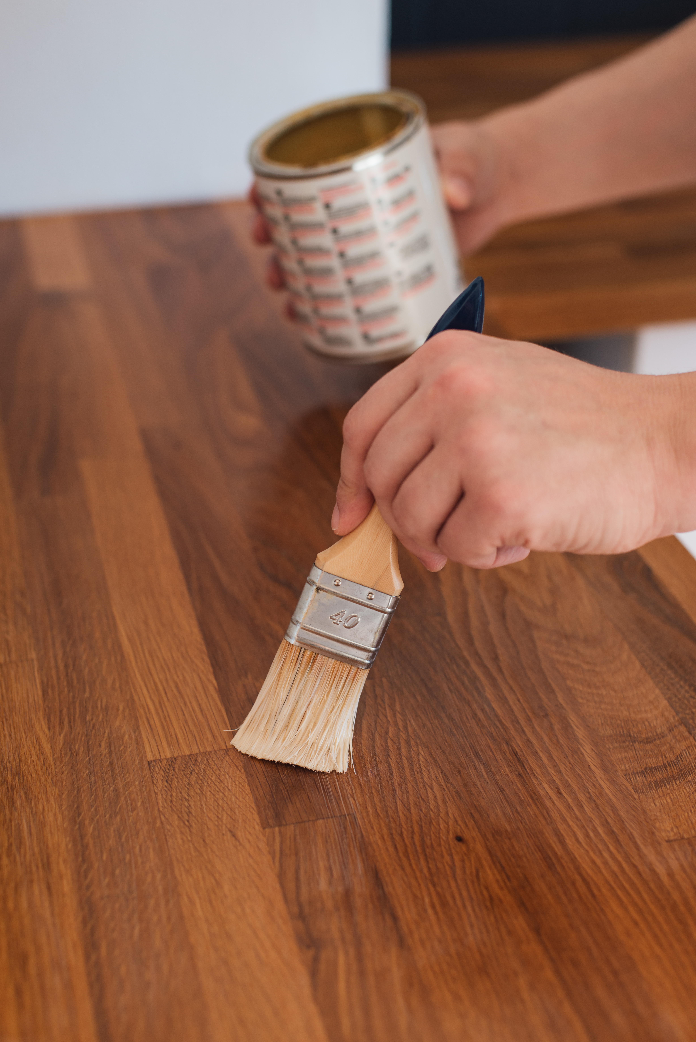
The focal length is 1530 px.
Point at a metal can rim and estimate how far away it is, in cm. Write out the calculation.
Pixel: (351, 162)
Endpoints: (251, 162), (426, 109)
Apparent size = sqrt((426 - 251)^2 + (162 - 109)^2) = 183 px
True size ≈ 9.5 cm
Depth = focal length * true size / apparent size = 1530 * 9.5 / 183 = 79.4 cm
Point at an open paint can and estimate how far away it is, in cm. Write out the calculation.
Pixel: (358, 224)
Endpoints: (335, 101), (385, 357)
Apparent size = sqrt((385 - 335)^2 + (357 - 101)^2) = 261 px
True size ≈ 13.9 cm
Depth = focal length * true size / apparent size = 1530 * 13.9 / 261 = 81.5 cm
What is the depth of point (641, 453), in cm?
63.8
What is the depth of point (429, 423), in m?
0.629
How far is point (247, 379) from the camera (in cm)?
92.0
